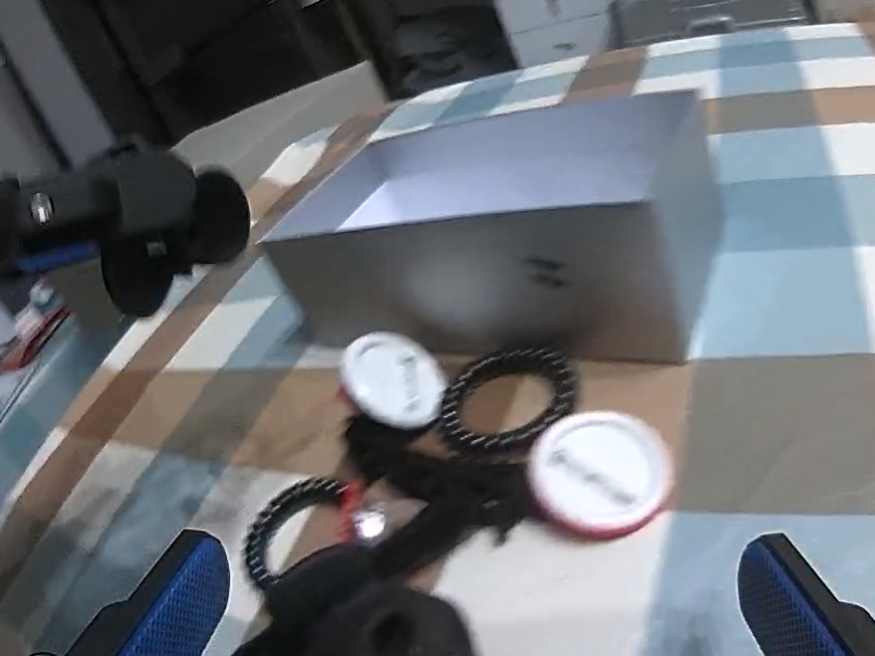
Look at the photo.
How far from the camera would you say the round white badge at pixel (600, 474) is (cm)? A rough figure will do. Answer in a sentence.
Measured from the camera, the round white badge at pixel (600, 474) is 17 cm away.
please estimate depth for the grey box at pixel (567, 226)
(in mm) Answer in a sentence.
The distance between the lens and the grey box at pixel (567, 226) is 185 mm.
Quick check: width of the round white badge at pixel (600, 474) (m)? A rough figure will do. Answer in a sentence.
From the image, the width of the round white badge at pixel (600, 474) is estimated at 0.04 m.
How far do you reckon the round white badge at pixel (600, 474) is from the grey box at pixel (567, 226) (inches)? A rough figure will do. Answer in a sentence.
A string stretched from the round white badge at pixel (600, 474) to the grey box at pixel (567, 226) would measure 3 in.
